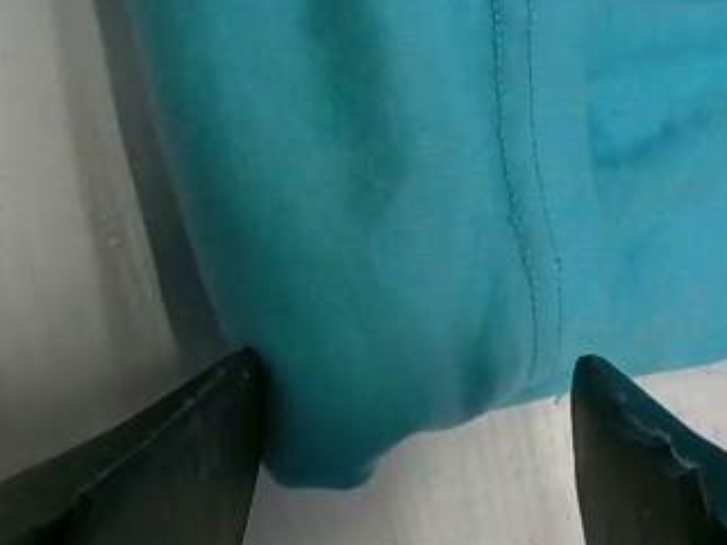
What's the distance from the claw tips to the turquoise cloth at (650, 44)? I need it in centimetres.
About 9.7 cm
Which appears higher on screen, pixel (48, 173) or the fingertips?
Pixel (48, 173)
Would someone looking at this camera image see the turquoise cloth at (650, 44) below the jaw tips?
No
